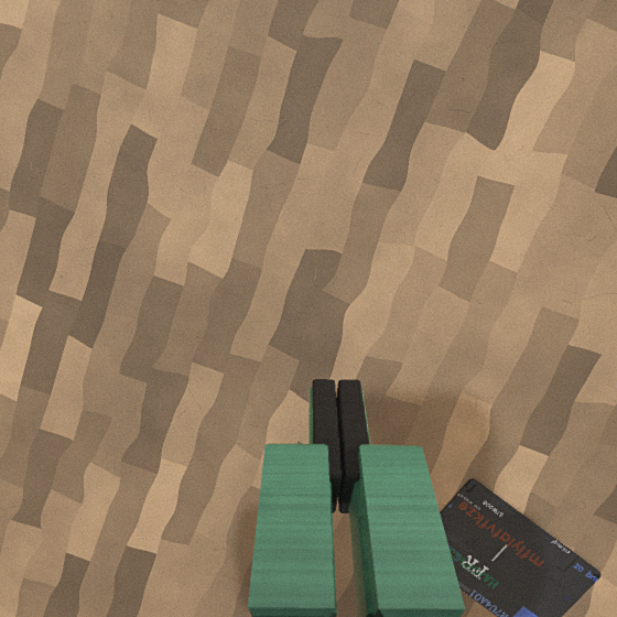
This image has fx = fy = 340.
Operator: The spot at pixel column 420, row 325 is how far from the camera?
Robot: 17.4 centimetres.
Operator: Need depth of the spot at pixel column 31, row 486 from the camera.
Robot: 19.8 centimetres.
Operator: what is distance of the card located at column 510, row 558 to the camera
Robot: 18.2 centimetres.
